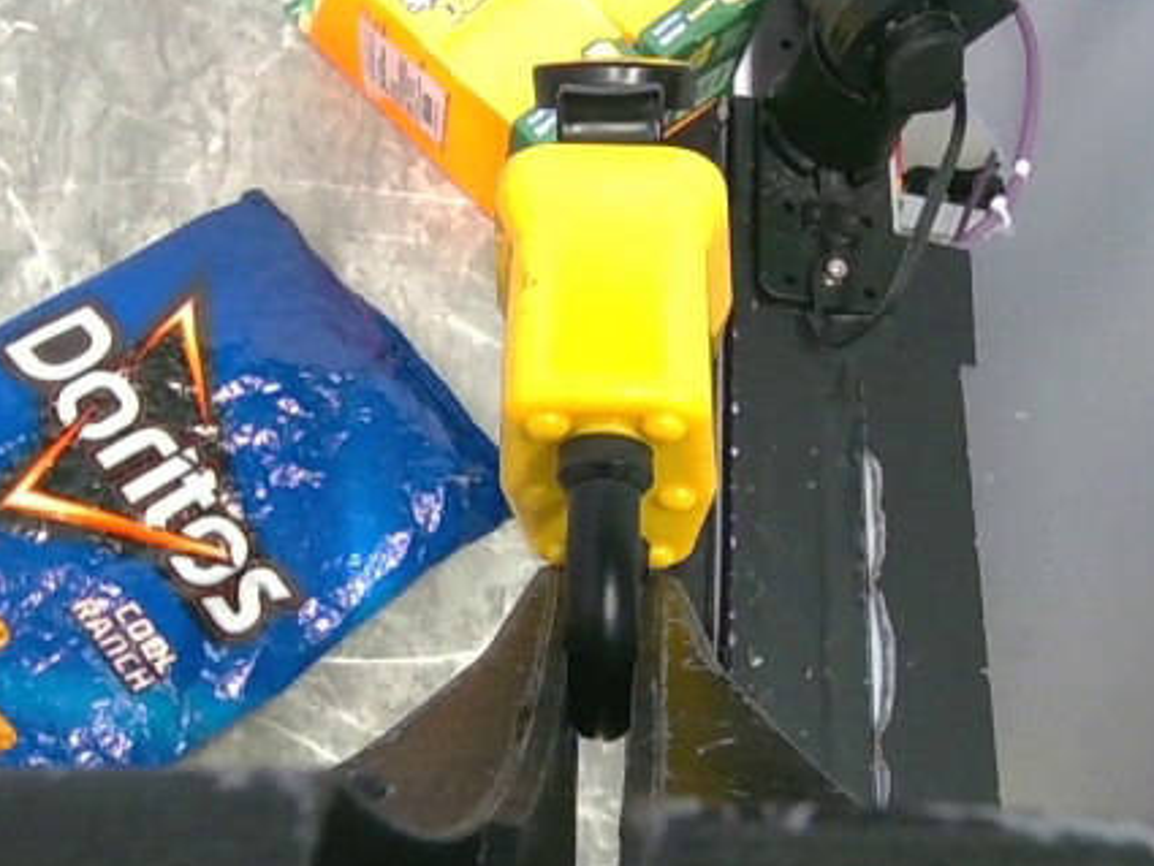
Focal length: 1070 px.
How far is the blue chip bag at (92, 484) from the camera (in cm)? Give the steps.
Actual span ~ 16.0 cm
Opposite edges: (10, 325), (219, 727)
Span in the image = sqrt((219 - 10)**2 + (727 - 325)**2) = 453 px
Distance from the camera = focal length * actual span / span in the image = 1070 * 16.0 / 453 = 37.8 cm
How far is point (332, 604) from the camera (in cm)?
37.0
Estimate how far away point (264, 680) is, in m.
0.36
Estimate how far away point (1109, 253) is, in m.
0.56
